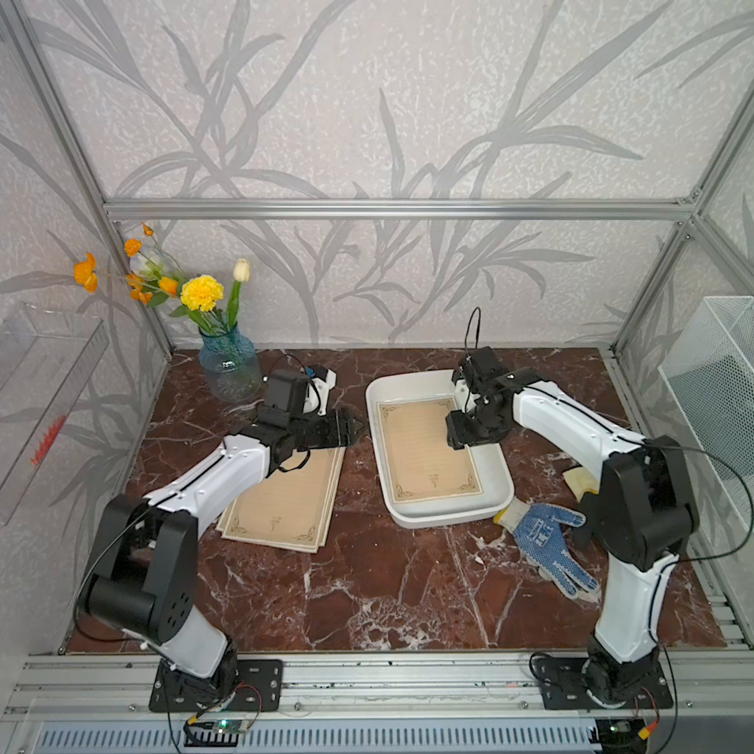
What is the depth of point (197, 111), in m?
0.842
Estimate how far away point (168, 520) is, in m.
0.460
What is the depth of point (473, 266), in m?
1.097
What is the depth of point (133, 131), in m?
0.862
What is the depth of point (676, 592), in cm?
85.0
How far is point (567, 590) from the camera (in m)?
0.845
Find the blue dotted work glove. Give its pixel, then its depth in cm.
(538, 528), 91.7 cm
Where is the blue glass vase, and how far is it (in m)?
(228, 362), 1.038 m
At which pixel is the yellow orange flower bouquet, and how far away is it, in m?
(151, 273), 1.017 m
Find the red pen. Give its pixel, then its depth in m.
(51, 432), 0.679 m
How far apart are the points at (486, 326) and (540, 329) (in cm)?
14.7
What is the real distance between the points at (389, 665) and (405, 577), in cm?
14.2
